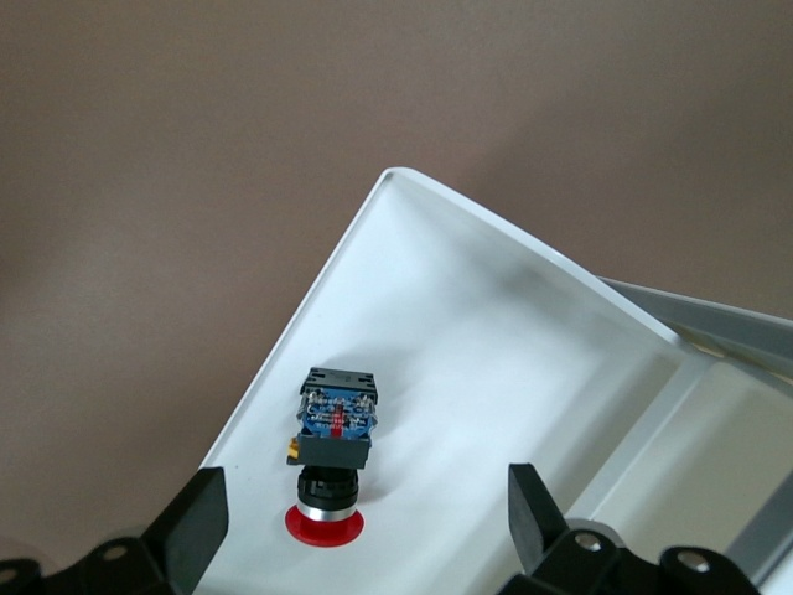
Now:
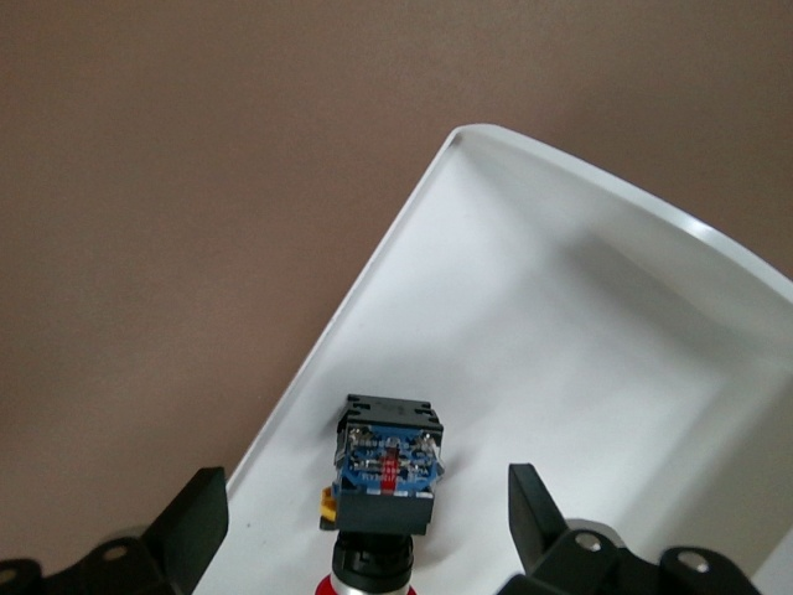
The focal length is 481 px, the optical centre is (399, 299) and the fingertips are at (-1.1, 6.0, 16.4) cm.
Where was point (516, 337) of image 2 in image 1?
[439, 325]
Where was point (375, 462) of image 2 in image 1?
[326, 415]
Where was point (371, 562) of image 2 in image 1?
[324, 488]
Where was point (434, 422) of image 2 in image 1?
[371, 386]
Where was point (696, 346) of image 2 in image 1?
[582, 331]
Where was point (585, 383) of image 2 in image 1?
[495, 359]
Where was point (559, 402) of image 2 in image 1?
[474, 374]
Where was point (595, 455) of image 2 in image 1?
[505, 413]
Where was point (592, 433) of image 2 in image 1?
[502, 396]
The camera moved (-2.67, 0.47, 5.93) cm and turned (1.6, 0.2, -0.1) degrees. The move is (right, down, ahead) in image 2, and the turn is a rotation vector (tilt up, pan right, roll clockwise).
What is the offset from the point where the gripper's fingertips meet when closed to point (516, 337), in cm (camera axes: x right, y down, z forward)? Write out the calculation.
In image 1: (439, 325)
Lens distortion: small
Corrected for the turn = (439, 325) rotated by (-1.6, -0.2, 0.1) degrees = (437, 339)
Parallax in x = 437 - 516 = -79 px
Pixels from centre = 437 - 399 = 38 px
Depth = (focal length × move right - pixels from centre × move ahead) / parallax = (481 × (-2.67) - 38 × 5.93) / (-79) = (-1284.27 - 225.34) / (-79) = -1509.61 / (-79) = 19.1 cm
Right of the camera = (x - centre x) × depth / focal length = (516 - 399) × 19.1 / 481 = 4.6 cm
Down from the camera = (y - centre y) × depth / focal length = (337 - 299) × 19.1 / 481 = 1.5 cm
From the fingertips = (right, down, depth) - fingertips = (4.6, 1.5, 19.1) - (-1.1, 6.0, 16.4) = (5.7, -4.5, 2.7) cm
Between the fingers? no
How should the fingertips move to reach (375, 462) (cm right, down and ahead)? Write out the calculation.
In image 1: (326, 415)
Lens distortion: small
Corrected for the turn = (326, 415) rotated by (-1.6, -0.2, 0.1) degrees = (324, 429)
Parallax in x = 324 - 375 = -51 px
Pixels from centre = 324 - 399 = -75 px
Depth = (focal length × move right - pixels from centre × move ahead) / parallax = (481 × (-2.67) - (-75) × 5.93) / (-51) = (-1284.27 - (-444.75)) / (-51) = -839.52 / (-51) = 16.5 cm
Right of the camera = (x - centre x) × depth / focal length = (375 - 399) × 16.5 / 481 = -0.8 cm
Down from the camera = (y - centre y) × depth / focal length = (462 - 299) × 16.5 / 481 = 5.6 cm
From the fingertips = (right, down, depth) - fingertips = (-0.8, 5.6, 16.5) - (-1.1, 6.0, 16.4) = (0.3, -0.4, 0.1) cm
Between the fingers? yes
